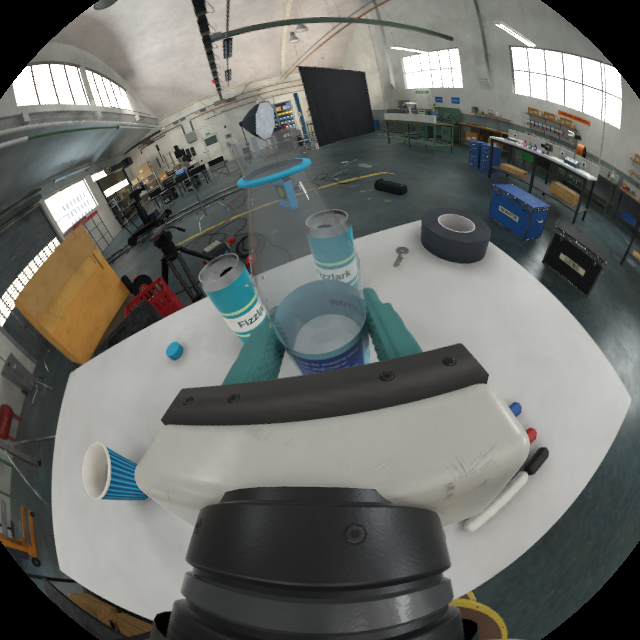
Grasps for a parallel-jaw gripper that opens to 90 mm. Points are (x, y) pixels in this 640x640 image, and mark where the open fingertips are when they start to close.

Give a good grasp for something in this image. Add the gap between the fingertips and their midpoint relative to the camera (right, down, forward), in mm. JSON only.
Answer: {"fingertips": [[167, 363], [185, 341]], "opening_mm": 54, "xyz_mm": [-266, 61, 376]}

